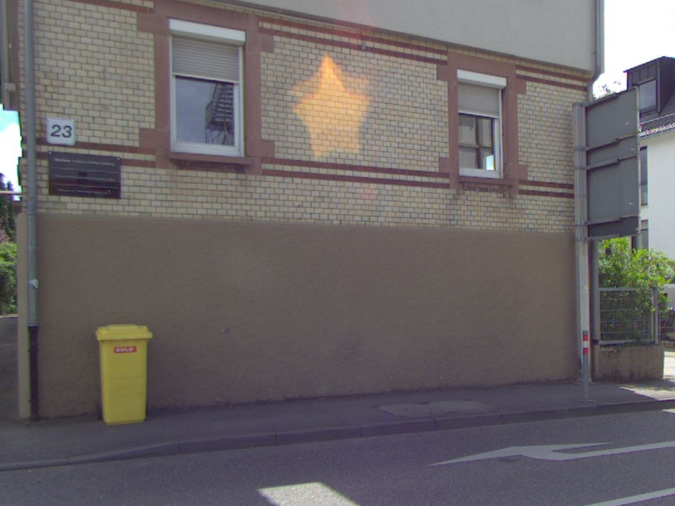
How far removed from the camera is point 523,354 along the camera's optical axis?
10700 mm

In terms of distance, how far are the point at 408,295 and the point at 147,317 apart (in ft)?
12.3

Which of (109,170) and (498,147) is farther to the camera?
(498,147)

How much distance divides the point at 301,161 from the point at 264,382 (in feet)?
9.77

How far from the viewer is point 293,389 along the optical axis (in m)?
8.97

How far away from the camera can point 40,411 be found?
25.1ft

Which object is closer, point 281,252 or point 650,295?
point 281,252

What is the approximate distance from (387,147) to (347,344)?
289 centimetres

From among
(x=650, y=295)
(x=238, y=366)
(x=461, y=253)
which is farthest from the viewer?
(x=650, y=295)

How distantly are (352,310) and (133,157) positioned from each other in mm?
3512

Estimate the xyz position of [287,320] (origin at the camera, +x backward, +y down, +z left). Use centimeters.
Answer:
(-904, 89, 68)

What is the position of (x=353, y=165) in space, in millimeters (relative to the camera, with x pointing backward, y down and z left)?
(-9647, -1231, -244)

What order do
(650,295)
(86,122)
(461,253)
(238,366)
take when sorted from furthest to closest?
(650,295) > (461,253) > (238,366) > (86,122)

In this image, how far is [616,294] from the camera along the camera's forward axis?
12.2 m

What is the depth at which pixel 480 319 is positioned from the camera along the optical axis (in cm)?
1039

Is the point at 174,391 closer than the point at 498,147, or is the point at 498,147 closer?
the point at 174,391

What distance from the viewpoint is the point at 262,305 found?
29.2 feet

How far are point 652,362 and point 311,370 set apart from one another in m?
6.96

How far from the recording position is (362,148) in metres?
9.70

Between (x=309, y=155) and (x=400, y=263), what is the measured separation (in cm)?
203

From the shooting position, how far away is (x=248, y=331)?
8790mm

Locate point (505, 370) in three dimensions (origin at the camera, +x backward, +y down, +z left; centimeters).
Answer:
(-1050, 186, -276)

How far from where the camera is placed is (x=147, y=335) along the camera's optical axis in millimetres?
8240
